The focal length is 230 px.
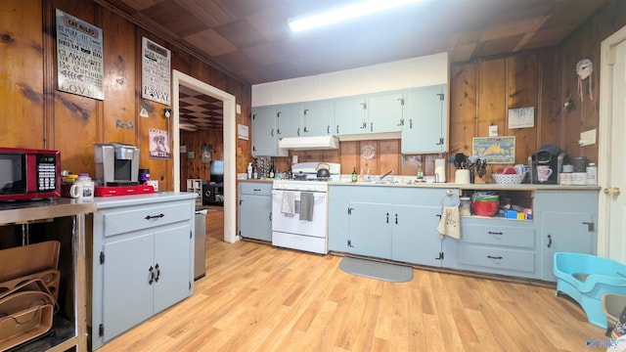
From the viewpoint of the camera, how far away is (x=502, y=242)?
7.39ft

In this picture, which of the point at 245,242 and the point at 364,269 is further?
the point at 245,242

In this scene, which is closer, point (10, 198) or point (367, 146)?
point (10, 198)

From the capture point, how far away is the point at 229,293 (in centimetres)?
202

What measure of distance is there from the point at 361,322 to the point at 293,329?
493 millimetres

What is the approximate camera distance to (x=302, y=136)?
347 centimetres

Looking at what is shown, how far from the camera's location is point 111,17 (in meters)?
2.01

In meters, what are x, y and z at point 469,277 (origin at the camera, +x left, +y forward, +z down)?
(-1.63, 2.38, 1.06)

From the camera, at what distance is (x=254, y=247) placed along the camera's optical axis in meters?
3.24

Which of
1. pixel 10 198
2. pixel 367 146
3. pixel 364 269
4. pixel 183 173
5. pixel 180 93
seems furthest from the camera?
pixel 183 173

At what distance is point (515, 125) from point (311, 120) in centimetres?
258

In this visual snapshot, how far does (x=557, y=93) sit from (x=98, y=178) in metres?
4.62

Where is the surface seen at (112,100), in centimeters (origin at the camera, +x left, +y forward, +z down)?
(179, 203, -68)

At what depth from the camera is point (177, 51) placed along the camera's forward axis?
8.51 ft

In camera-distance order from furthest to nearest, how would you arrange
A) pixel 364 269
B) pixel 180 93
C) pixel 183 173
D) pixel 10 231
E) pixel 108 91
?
1. pixel 183 173
2. pixel 180 93
3. pixel 364 269
4. pixel 108 91
5. pixel 10 231

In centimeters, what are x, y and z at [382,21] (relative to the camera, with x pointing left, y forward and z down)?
(-67, 219, -149)

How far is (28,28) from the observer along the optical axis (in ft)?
5.17

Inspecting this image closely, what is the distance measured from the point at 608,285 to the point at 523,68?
7.78 feet

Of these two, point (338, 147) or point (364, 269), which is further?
point (338, 147)

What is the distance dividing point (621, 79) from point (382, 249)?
2522 mm

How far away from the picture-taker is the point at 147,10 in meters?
2.05

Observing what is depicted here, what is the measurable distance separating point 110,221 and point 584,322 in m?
3.31

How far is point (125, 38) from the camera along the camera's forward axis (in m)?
2.11
